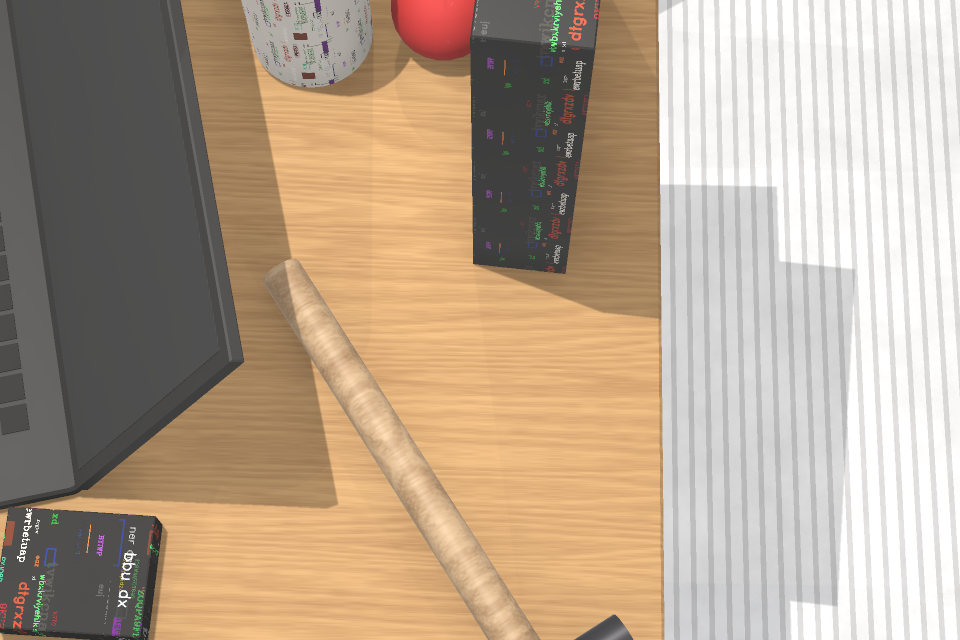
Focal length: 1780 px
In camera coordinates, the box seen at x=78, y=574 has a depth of 1.001 meters.
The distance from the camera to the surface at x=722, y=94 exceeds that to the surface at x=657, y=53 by 0.690 meters.
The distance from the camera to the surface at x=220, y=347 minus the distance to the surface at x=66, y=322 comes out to -0.164 meters.
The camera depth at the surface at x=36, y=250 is 1.076 meters.
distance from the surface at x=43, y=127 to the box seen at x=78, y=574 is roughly 0.272 meters
